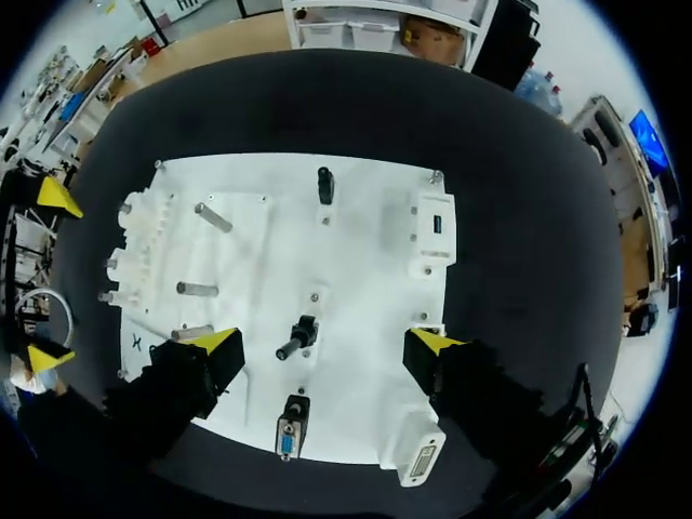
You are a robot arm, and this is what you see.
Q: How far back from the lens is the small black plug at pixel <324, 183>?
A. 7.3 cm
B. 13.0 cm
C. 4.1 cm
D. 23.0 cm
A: B. 13.0 cm
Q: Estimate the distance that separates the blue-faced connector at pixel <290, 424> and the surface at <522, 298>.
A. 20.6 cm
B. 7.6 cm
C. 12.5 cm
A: A. 20.6 cm
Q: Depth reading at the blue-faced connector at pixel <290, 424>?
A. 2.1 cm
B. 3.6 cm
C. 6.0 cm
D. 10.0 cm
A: D. 10.0 cm
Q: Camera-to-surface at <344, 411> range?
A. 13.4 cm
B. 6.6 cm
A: A. 13.4 cm
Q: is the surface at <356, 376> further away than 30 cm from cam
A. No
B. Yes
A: A. No
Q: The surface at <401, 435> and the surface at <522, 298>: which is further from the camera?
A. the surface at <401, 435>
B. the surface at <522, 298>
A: B. the surface at <522, 298>
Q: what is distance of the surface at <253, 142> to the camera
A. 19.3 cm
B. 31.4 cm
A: A. 19.3 cm
